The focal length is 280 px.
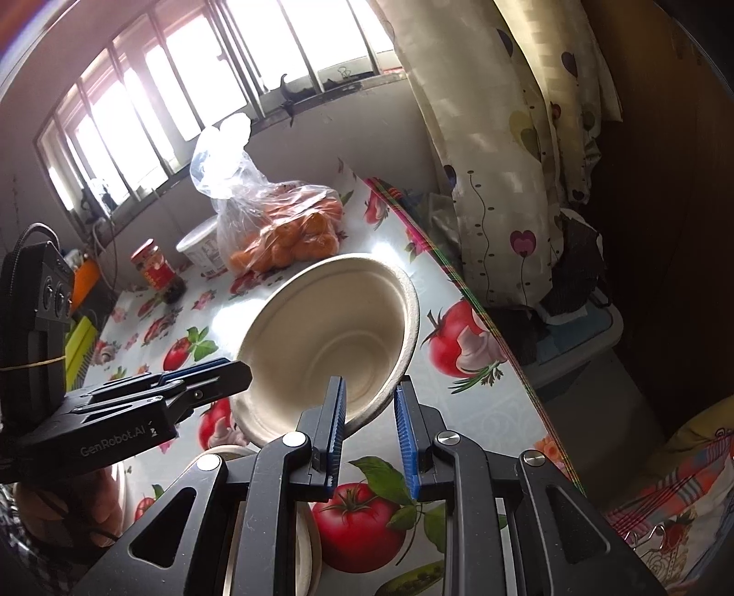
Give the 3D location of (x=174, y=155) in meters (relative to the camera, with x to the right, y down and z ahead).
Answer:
(-0.519, -0.423, 0.544)

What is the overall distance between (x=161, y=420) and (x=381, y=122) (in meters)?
0.653

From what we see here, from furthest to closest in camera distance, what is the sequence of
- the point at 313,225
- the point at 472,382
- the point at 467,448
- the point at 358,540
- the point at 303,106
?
the point at 303,106 > the point at 313,225 > the point at 472,382 > the point at 358,540 > the point at 467,448

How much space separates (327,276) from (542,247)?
1.084ft

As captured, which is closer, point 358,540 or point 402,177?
point 358,540

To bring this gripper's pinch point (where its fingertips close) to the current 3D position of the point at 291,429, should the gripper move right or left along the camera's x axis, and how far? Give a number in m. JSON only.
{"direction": "left", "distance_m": 0.043}

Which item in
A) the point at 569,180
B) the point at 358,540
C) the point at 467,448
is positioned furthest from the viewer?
the point at 569,180

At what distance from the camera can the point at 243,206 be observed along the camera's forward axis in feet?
1.260

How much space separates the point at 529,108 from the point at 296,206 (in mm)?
386

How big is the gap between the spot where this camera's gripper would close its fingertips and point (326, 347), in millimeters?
79

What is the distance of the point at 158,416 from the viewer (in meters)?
0.085

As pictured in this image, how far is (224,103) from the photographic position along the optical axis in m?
0.510

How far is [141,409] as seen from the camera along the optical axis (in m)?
0.080

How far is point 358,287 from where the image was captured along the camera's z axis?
18.8 cm

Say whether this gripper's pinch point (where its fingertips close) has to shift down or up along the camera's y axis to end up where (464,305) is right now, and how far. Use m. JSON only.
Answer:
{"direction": "up", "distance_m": 0.042}

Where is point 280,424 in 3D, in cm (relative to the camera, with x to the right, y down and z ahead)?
(-5.0, 6.6, 15.0)

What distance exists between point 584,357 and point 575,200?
427 mm

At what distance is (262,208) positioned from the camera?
1.291ft

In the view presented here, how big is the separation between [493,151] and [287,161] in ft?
1.456

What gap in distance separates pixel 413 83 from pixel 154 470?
2.031ft

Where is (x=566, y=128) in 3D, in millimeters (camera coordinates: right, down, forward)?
(471, -431, 431)

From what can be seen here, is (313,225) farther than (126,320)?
No

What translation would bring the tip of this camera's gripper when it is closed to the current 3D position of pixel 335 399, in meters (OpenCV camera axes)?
(-0.013, -0.003, -0.027)

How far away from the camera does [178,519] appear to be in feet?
0.152

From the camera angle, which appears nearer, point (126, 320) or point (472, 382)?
point (472, 382)

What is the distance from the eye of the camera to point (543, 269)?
0.364 meters

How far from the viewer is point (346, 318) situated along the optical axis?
19.7 centimetres
